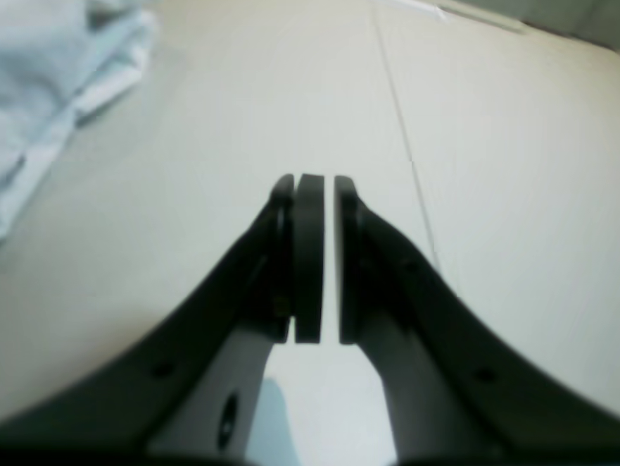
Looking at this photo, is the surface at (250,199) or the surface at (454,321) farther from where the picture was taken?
The surface at (250,199) lies farther out.

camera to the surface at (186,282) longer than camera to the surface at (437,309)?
yes

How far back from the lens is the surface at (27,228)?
0.193 meters from the camera.

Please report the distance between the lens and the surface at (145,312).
I'd say 0.182 meters.

